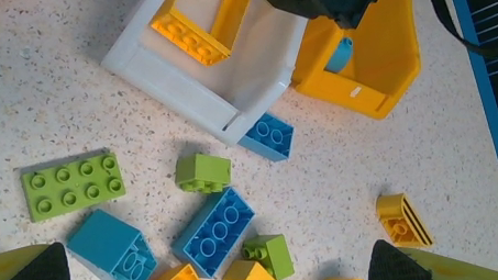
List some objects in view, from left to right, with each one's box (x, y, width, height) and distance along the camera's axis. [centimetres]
- green toy block: [21, 153, 104, 69]; 27.7 cm
- blue toy block: [173, 188, 81, 90]; 31.7 cm
- green toy block: [176, 154, 55, 39]; 31.3 cm
- blue toy block: [239, 113, 55, 48]; 36.9 cm
- blue toy block: [325, 37, 29, 37]; 44.8 cm

